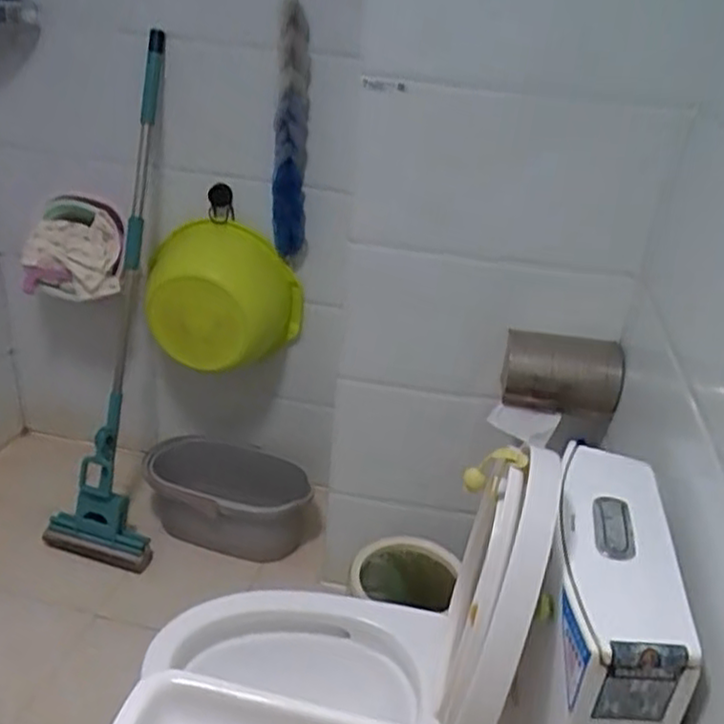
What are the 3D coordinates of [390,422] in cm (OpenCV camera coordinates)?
(6.7, 14.5, 171.7)

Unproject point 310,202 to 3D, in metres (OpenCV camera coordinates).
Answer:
(-0.117, -0.366, 1.642)

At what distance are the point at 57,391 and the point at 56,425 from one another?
0.10 meters

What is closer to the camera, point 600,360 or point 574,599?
point 574,599

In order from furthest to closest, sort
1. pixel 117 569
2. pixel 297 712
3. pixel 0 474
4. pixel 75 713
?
pixel 0 474 → pixel 117 569 → pixel 75 713 → pixel 297 712

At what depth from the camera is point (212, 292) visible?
1.68 metres

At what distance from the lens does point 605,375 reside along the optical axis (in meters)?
1.35

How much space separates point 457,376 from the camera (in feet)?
5.01

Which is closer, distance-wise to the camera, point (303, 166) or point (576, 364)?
point (576, 364)

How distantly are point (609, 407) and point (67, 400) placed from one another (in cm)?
150.3

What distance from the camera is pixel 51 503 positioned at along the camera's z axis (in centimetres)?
207.2

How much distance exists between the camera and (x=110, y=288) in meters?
1.74

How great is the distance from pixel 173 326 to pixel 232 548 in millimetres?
563

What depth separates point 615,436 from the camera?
1.35 m

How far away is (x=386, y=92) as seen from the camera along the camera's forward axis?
1.26 m

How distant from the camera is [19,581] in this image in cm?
174.8

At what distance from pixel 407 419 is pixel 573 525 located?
0.85m

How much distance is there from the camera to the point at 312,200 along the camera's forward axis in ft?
5.36

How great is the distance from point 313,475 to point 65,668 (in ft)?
2.46

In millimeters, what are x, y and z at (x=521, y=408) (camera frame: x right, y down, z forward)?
(300, 87, 1356)

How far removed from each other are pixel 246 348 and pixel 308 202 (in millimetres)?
367

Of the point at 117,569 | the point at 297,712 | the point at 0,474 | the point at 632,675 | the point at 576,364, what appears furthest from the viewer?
the point at 0,474

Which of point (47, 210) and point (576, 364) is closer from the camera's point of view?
point (576, 364)
